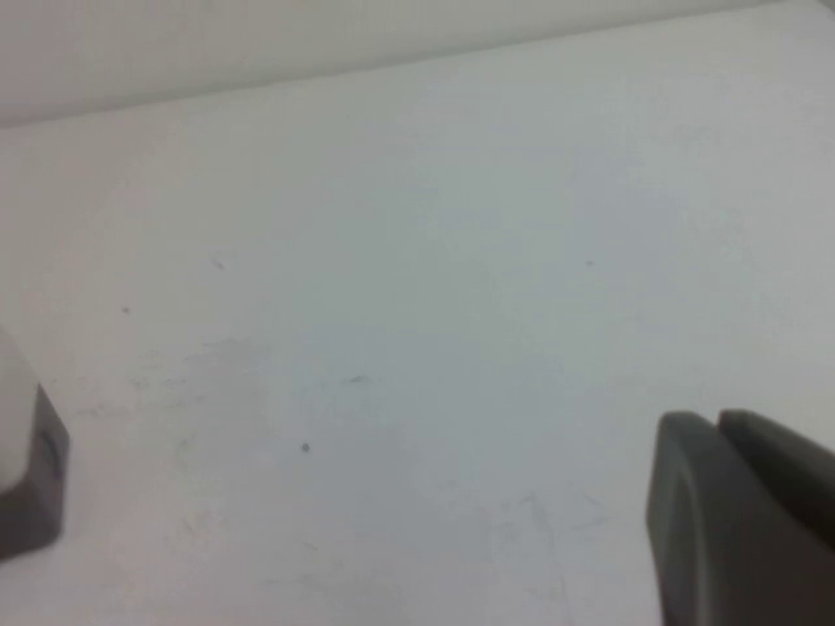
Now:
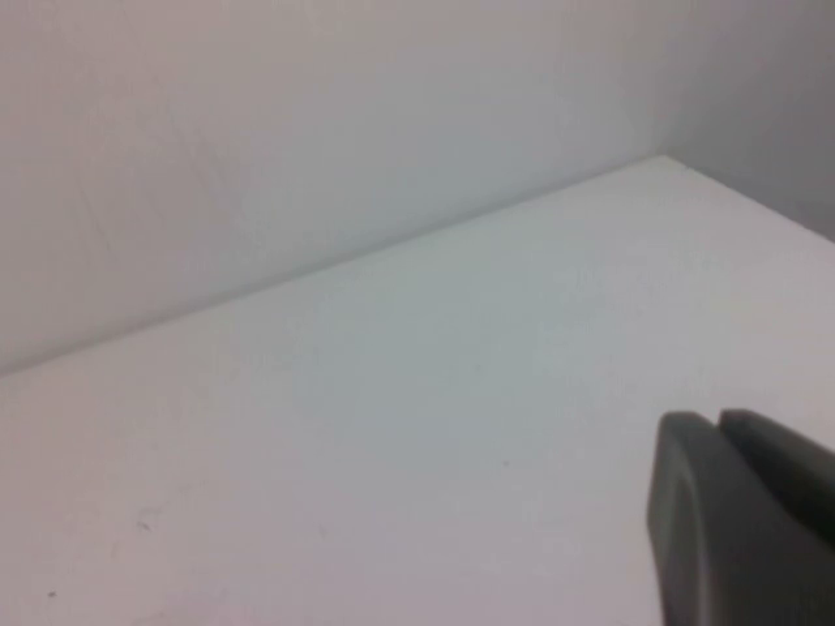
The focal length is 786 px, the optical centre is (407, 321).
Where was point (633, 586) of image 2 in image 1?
[704, 384]
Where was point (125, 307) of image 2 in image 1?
[220, 62]
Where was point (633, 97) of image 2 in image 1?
out of view
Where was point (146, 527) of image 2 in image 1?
[224, 265]
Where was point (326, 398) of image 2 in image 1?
[413, 179]
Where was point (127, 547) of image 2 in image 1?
[204, 278]
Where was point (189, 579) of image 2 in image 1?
[263, 314]
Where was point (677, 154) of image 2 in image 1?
out of view
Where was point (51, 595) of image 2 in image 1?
[129, 308]
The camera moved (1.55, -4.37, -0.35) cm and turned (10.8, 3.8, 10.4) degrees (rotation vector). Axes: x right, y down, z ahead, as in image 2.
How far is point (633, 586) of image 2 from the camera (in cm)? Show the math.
Match in image 1: (704, 384)
Lens distortion: small
Without the rotation = (704, 384) rotated by (-10.8, -3.8, -10.4) degrees = (673, 482)
Parallax in y = 482 - 586 = -104 px
Pixels from centre = 482 - 321 = 161 px
Depth = (focal length * move down - pixels from centre * move ahead) / parallax = (786 * (-4.37) - 161 * (-0.35)) / (-104) = (-3434.82 - (-56.35)) / (-104) = -3378.47 / (-104) = 32.5 cm
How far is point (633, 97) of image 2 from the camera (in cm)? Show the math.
Match in image 1: out of view, so can't triangulate
Estimated depth ≈ 70.2 cm
